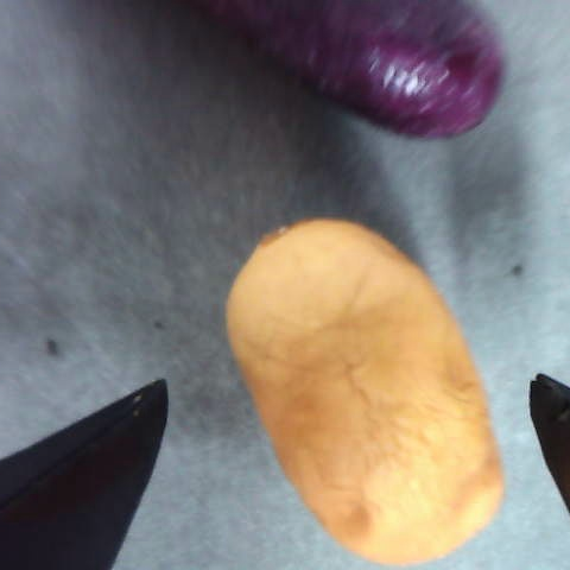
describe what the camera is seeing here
A wrist-camera view of a tan potato-like object between two dark gripper fingers on a grey surface, with a shiny dark purple object, possibly an eggplant, at the top edge.
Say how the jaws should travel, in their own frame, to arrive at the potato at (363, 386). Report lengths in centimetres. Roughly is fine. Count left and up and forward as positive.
[0, 1, -1]
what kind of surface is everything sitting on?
plain grey surface with a few dark specks
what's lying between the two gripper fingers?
A tan, potato-like object is lying between the gripper fingers.
